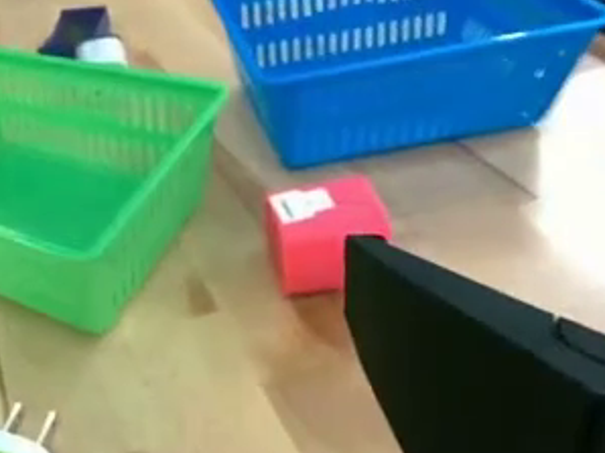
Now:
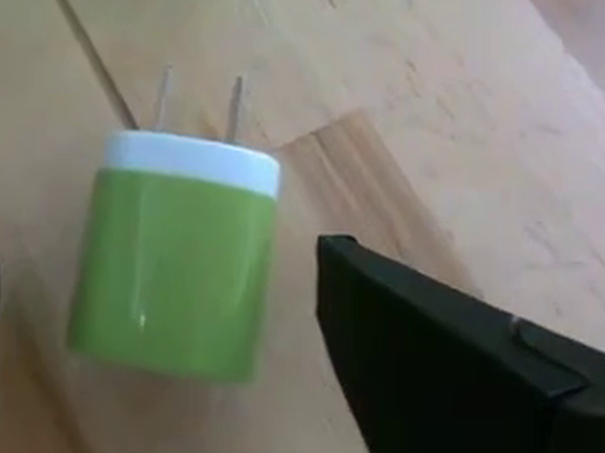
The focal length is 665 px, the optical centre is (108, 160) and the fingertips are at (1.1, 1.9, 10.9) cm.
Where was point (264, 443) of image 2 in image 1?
out of view
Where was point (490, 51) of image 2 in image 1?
[232, 420]
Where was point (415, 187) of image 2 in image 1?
out of view
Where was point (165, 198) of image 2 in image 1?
out of view
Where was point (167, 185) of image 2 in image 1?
out of view
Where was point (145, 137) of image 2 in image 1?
out of view
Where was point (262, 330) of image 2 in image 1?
out of view
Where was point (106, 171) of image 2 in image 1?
out of view
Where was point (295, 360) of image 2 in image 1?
out of view
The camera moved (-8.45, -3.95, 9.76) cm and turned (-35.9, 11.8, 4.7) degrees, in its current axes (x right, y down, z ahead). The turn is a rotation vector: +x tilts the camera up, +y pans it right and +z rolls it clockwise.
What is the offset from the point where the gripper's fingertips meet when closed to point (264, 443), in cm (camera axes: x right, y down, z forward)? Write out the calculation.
In image 1: out of view, so can't triangulate
Depth by eye: about 11.5 cm
Right of the camera = (x - centre x) * depth / focal length = (264 - 108) * 11.5 / 665 = 2.7 cm
Down from the camera = (y - centre y) * depth / focal length = (443 - 160) * 11.5 / 665 = 4.9 cm
Offset = (right, down, depth) - fingertips = (2.7, 4.9, 11.5) - (1.1, 1.9, 10.9) = (1.6, 3.0, 0.6) cm
Between the fingers? no
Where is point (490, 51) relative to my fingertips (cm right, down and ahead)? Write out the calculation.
In image 1: (232, 420)
Lens distortion: small
Corrected for the turn = (232, 420) rotated by (35.9, -11.8, -4.7) degrees = (90, -19)
Shift in x = 90 - 490 = -400 px
Pixels from centre = 90 - 108 = -18 px
Depth = (focal length * move right - pixels from centre * move ahead) / shift = (665 * (-8.45) - (-18) * 9.76) / (-400) = (-5619.25 - (-175.68)) / (-400) = -5443.57 / (-400) = 13.6 cm
Right of the camera = (x - centre x) * depth / focal length = (490 - 108) * 13.6 / 665 = 7.8 cm
Down from the camera = (y - centre y) * depth / focal length = (51 - 160) * 13.6 / 665 = -2.2 cm
Offset = (right, down, depth) - fingertips = (7.8, -2.2, 13.6) - (1.1, 1.9, 10.9) = (6.7, -4.1, 2.7) cm
Between the fingers? no
